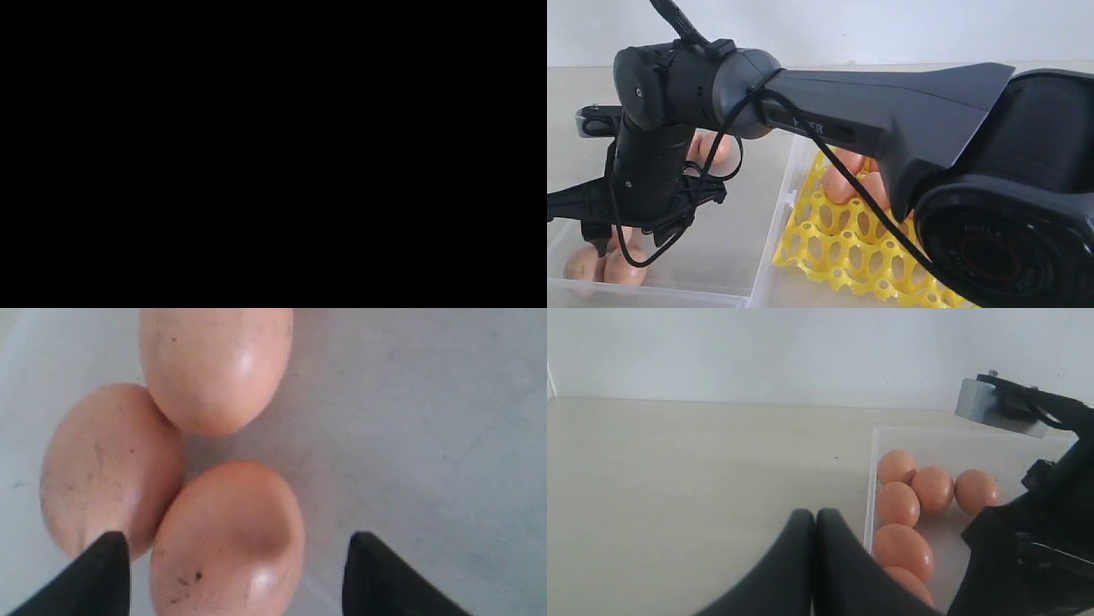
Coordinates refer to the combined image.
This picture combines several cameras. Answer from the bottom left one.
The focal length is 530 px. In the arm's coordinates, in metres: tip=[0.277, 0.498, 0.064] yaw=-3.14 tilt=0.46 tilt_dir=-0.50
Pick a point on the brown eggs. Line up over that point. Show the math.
Brown eggs: at (227, 557)
Spot straight below the gripper: (257, 551)
Error right in the picture ≈ -0.007 m
Error up in the picture ≈ -0.002 m
Picture right, in the arm's axes = (cos(yaw), sin(yaw)) = (cos(-3.14), sin(-3.14)) = (-1.000, -0.002)
Picture up, in the arm's axes = (-sin(yaw), cos(yaw)) = (0.002, -1.000)
Move = error right × picture right + error up × picture up = -0.007 × (-1.000, -0.002) + (-0.002) × (0.002, -1.000) = (0.007, 0.002) m
Goal = tip + move = (0.277, 0.498) + (0.007, 0.002) = (0.284, 0.500) m
Length of the move = √(0.007² + 0.002²) = 0.007 m
Already lined up (within 0.02 m)? 0.007 < 0.02, so yes
